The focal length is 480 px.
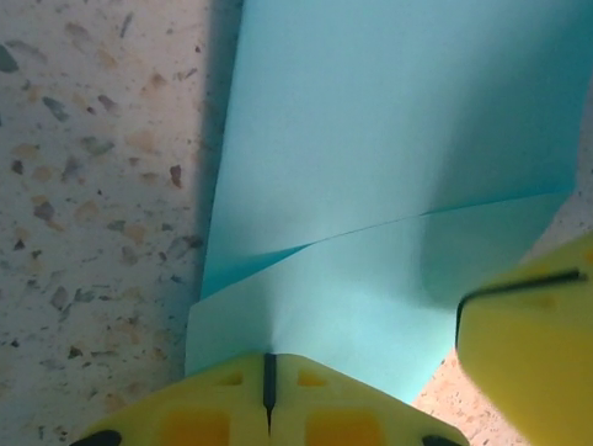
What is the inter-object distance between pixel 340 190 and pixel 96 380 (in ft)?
0.178

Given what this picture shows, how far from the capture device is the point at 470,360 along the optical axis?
0.312 ft

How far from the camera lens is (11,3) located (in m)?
0.058

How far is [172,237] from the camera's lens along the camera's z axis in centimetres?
7.8

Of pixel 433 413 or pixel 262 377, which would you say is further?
pixel 433 413

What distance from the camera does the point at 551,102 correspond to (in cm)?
11.6

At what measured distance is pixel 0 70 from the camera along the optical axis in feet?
0.196

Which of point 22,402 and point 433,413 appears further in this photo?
point 433,413

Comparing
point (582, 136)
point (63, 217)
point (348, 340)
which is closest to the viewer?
point (63, 217)

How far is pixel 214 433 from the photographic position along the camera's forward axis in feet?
0.237

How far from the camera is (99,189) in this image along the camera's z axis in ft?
0.231

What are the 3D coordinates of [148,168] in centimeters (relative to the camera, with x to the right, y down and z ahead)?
(-2.3, -0.9, 7.3)

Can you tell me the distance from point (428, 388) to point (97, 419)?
3.13 inches

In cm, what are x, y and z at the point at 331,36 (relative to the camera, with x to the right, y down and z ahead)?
(0.6, -3.2, 8.2)

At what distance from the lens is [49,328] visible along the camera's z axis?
0.238 feet

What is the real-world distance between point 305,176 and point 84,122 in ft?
0.126

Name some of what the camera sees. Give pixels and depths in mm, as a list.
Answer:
- paper (412, 94): 94 mm

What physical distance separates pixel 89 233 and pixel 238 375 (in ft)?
0.112
